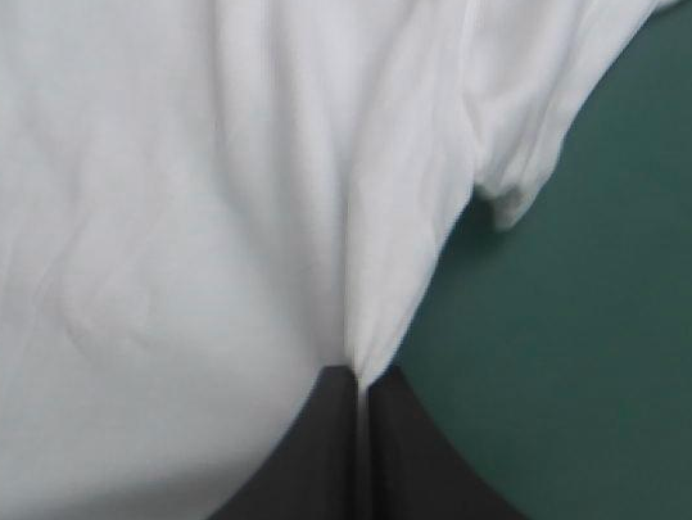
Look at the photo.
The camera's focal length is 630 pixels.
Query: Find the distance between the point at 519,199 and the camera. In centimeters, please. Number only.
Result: 25.3
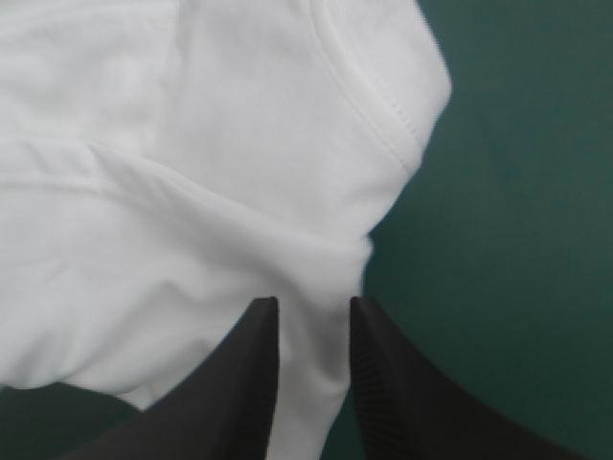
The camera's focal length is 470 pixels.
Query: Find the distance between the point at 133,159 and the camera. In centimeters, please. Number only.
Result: 18.8
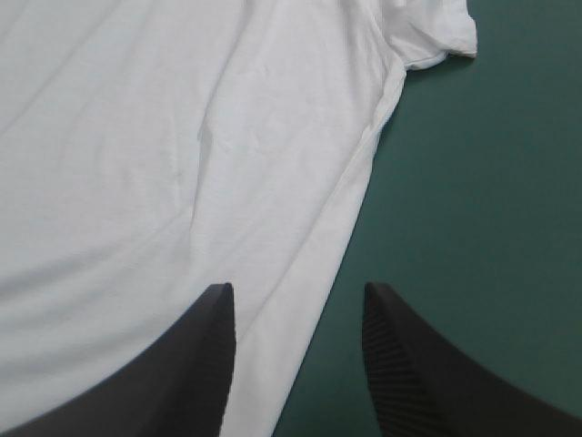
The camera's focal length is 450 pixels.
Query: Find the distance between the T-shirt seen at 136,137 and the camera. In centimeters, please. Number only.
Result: 35.2
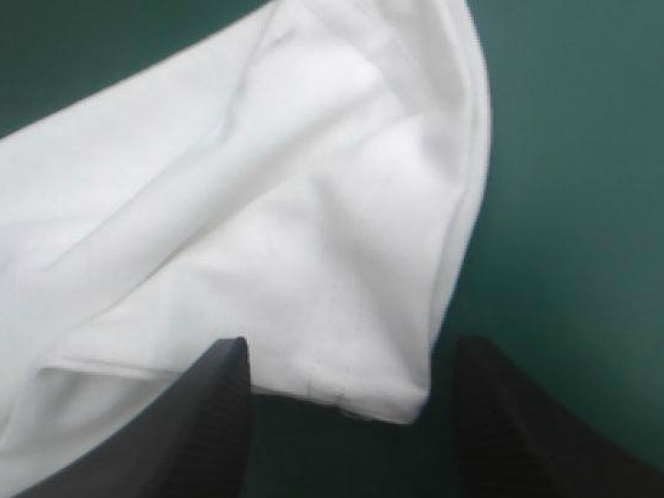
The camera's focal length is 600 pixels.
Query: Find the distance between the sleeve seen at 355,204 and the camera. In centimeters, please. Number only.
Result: 12.7
